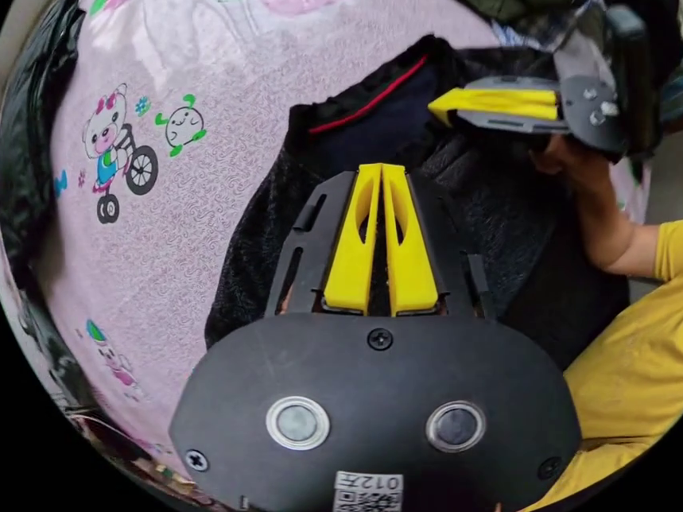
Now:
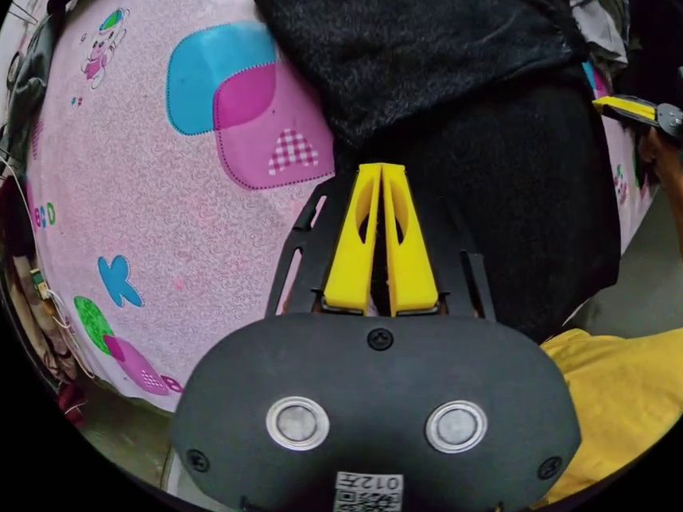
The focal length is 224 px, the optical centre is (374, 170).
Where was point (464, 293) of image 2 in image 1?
on the gripper
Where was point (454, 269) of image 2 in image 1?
on the gripper
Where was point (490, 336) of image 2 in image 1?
on the gripper
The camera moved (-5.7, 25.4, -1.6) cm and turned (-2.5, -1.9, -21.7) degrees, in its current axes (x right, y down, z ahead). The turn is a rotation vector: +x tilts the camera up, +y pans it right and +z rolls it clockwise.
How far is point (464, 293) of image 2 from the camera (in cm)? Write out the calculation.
Same point in image 1: it moves with the camera, so can't triangulate
Estimated depth: about 6.2 cm
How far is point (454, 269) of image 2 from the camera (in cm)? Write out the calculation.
Same point in image 1: it moves with the camera, so can't triangulate
Estimated depth: about 6.9 cm
